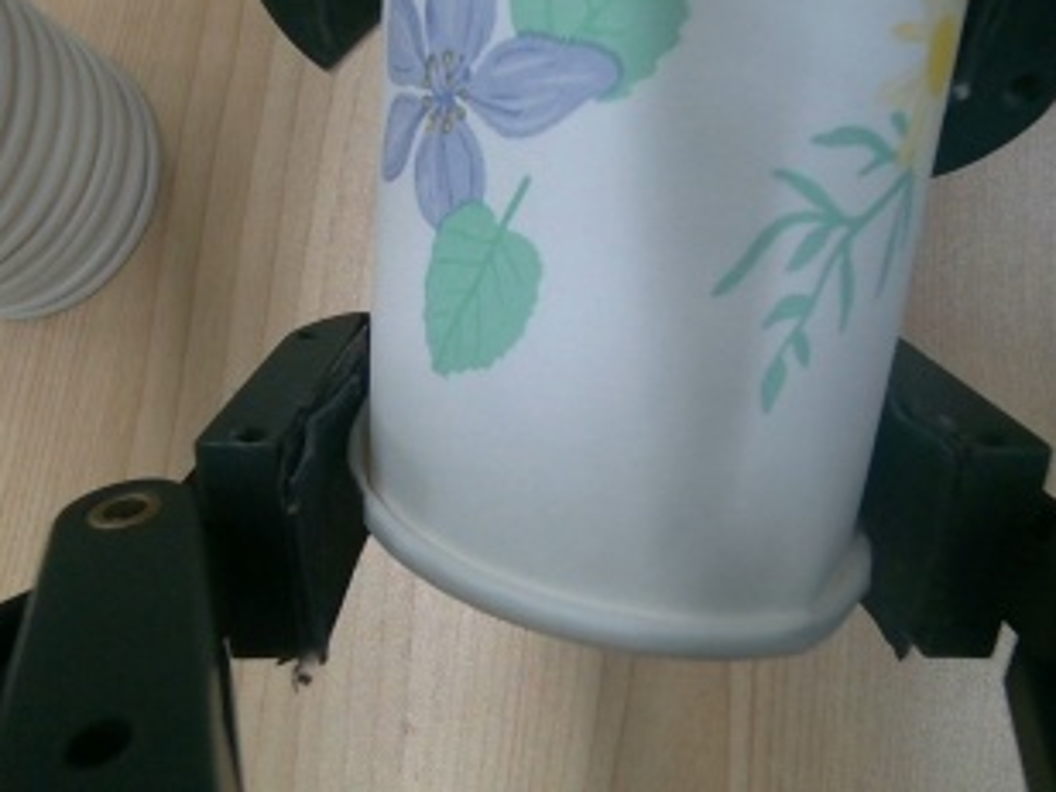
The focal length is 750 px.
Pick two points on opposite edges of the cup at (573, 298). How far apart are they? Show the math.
Real span ≈ 4.7 cm
Edge pixels: (378, 287), (898, 317)
Apparent span = √((898 - 378)² + (317 - 287)²) = 521 px
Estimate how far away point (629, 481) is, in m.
0.062
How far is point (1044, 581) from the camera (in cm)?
6.8
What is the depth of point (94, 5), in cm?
19.7
